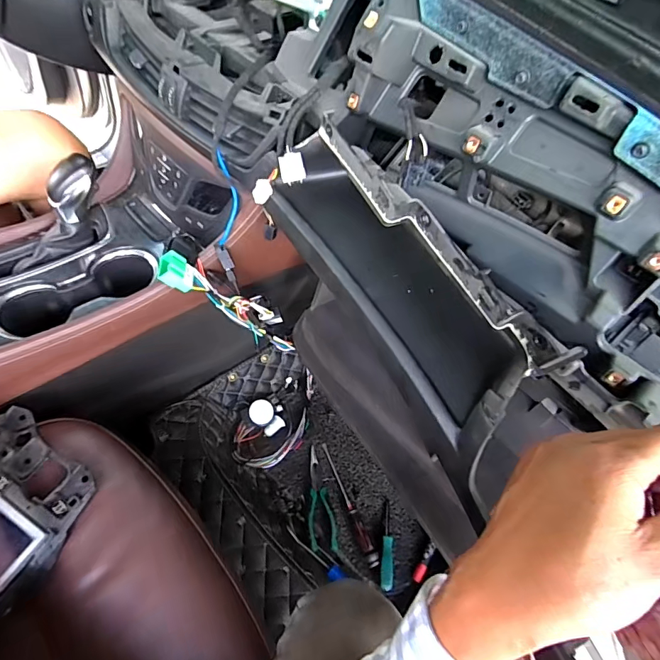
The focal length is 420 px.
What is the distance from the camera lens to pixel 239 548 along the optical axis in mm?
654

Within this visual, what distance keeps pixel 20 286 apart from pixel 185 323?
29.4cm

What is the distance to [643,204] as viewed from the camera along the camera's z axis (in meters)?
0.331

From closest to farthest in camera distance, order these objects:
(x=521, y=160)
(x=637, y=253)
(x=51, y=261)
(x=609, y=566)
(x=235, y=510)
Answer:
1. (x=609, y=566)
2. (x=637, y=253)
3. (x=521, y=160)
4. (x=51, y=261)
5. (x=235, y=510)

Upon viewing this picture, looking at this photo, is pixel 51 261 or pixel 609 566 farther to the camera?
pixel 51 261

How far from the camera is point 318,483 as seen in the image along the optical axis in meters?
0.816

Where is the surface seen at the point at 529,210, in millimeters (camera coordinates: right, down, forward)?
(227, -136, 481)

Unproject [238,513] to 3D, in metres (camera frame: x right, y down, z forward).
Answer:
(-0.149, 0.298, 0.686)

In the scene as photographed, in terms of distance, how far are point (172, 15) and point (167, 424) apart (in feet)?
2.028

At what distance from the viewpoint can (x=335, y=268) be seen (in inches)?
15.85

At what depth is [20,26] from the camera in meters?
0.611

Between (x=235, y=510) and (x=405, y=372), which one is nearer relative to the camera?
(x=405, y=372)

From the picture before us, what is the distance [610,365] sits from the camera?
0.349 metres

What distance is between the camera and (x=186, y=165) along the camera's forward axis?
55.2 centimetres

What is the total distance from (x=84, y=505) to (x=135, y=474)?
6.2 cm

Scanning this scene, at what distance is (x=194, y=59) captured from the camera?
20.03 inches

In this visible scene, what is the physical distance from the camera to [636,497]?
193mm

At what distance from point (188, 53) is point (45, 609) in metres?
0.640

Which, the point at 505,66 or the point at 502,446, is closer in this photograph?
the point at 505,66

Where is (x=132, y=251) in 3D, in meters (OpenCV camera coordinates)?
(-0.281, -0.111, 0.600)

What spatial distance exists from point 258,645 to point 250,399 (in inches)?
18.86

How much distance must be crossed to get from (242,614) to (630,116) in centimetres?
57.6

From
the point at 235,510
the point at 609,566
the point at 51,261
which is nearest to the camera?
the point at 609,566
